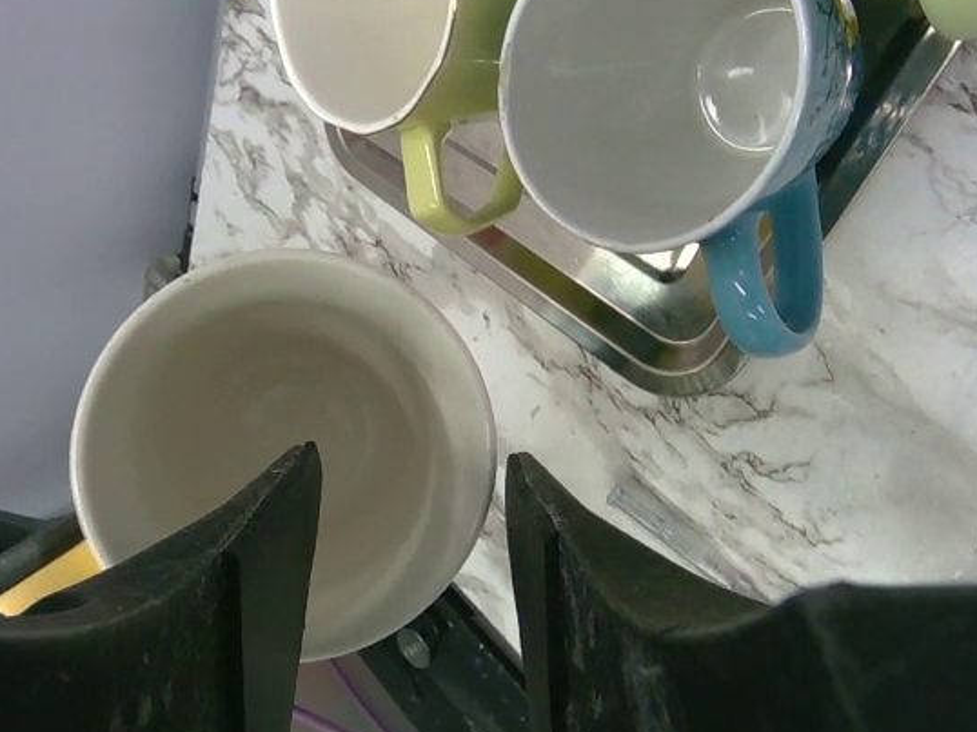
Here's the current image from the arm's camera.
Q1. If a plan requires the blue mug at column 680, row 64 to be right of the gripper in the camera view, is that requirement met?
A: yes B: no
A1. A

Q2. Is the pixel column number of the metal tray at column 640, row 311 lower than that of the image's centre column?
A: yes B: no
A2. B

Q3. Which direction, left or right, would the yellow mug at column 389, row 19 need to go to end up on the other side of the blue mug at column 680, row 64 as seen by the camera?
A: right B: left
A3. A

